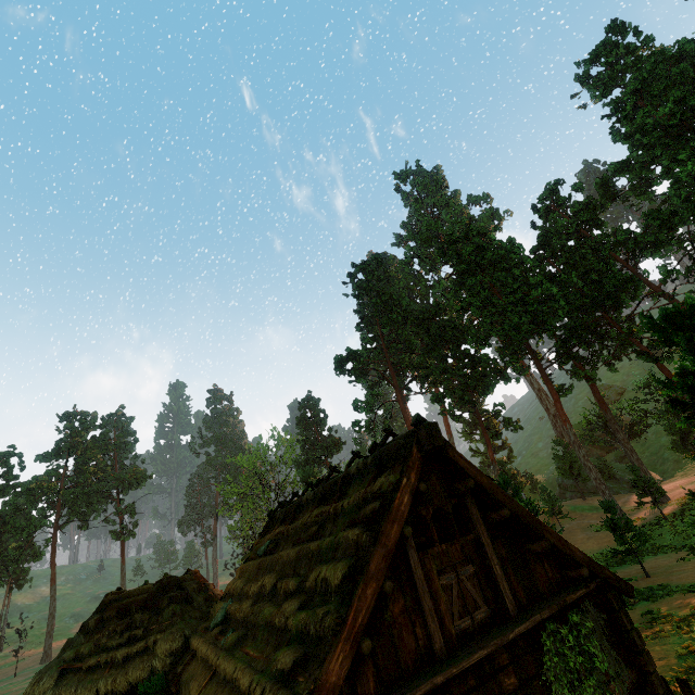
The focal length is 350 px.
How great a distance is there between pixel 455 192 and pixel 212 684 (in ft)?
219

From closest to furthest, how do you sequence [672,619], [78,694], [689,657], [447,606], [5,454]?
1. [447,606]
2. [689,657]
3. [672,619]
4. [78,694]
5. [5,454]

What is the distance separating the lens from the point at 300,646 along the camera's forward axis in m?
5.97

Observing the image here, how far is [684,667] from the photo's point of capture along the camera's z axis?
381 inches

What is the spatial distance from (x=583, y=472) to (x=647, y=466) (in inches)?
319

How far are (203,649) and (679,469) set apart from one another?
1752 inches

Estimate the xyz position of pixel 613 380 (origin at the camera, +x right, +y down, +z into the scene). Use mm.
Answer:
(47658, 5945, 62375)

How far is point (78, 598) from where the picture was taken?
247 ft

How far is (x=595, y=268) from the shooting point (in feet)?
98.8

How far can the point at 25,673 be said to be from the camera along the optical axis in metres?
41.8

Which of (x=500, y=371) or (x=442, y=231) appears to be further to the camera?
(x=442, y=231)

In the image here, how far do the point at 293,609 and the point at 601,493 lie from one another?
29.2 m

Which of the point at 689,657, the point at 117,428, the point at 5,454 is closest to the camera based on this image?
the point at 689,657

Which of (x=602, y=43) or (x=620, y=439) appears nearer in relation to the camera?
(x=620, y=439)

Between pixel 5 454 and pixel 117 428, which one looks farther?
pixel 117 428

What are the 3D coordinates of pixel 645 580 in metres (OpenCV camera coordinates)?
(14.41, 11.26, 16.80)

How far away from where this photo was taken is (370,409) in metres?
40.2

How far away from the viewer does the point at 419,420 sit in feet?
26.6

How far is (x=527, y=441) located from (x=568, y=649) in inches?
3082

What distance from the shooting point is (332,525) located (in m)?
9.01

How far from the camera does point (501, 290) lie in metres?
34.0

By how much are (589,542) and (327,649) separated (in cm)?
2871

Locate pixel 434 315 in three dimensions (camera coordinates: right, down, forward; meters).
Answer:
(10.04, -3.68, 39.91)
